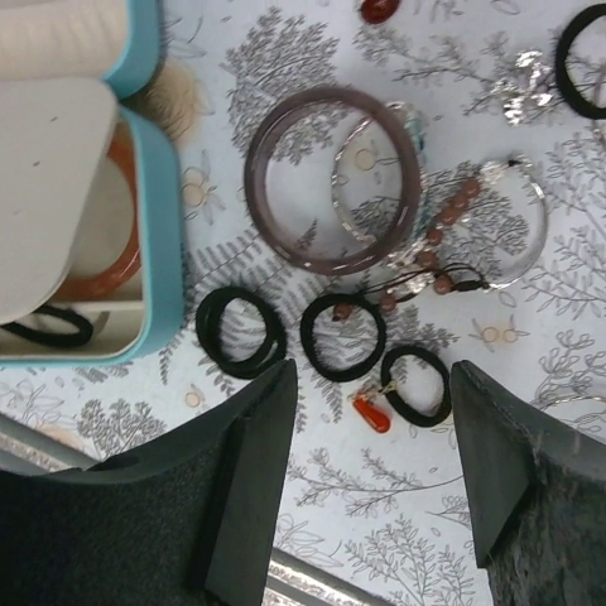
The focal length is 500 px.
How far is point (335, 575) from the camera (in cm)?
25.6
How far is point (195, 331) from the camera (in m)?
0.238
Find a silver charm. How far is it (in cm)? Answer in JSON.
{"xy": [525, 89], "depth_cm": 20.3}
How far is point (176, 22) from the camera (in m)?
0.212
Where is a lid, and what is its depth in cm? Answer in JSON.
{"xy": [39, 133], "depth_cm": 18.2}
